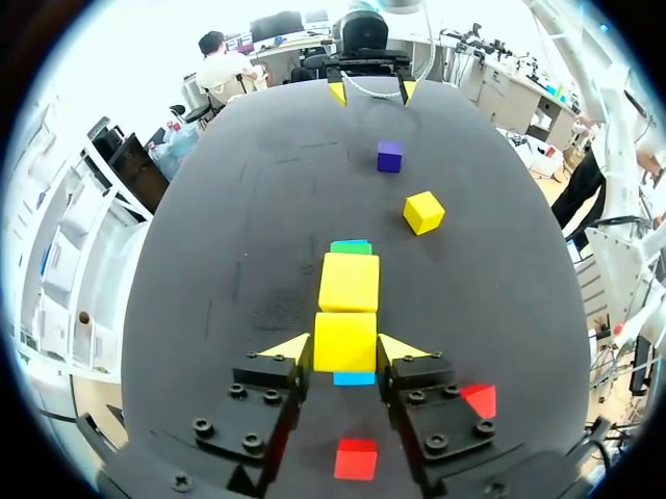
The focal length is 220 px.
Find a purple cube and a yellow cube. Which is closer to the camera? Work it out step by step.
Purple cube: pixel (389, 160), depth ≈ 25.7 cm
Yellow cube: pixel (346, 337), depth ≈ 9.6 cm
Depths: 9.6 < 25.7
Closer: yellow cube
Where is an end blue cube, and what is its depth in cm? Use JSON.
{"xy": [340, 378], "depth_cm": 14.2}
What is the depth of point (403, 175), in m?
0.271
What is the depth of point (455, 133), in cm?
32.0
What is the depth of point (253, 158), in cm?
31.2
